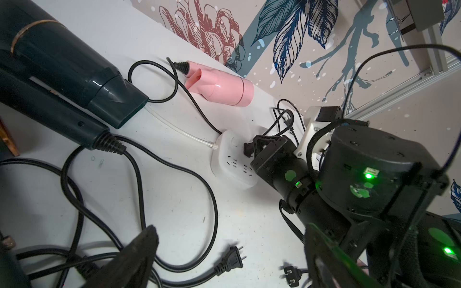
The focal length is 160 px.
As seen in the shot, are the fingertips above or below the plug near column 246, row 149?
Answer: The fingertips appear below the plug near column 246, row 149 in the shot.
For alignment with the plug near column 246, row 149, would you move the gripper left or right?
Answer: Pretty sure it's right.
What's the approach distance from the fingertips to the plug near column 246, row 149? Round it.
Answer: The plug near column 246, row 149 is 22 centimetres ahead.
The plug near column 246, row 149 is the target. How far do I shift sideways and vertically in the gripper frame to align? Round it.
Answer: Go 4 centimetres right and 8 centimetres down.
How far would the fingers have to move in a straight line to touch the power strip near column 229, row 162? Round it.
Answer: It's 20 centimetres.
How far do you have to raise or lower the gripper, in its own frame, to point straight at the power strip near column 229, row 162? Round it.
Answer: The gripper should go 8 centimetres down.
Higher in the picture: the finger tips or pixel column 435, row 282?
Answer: The finger tips are higher in the picture.
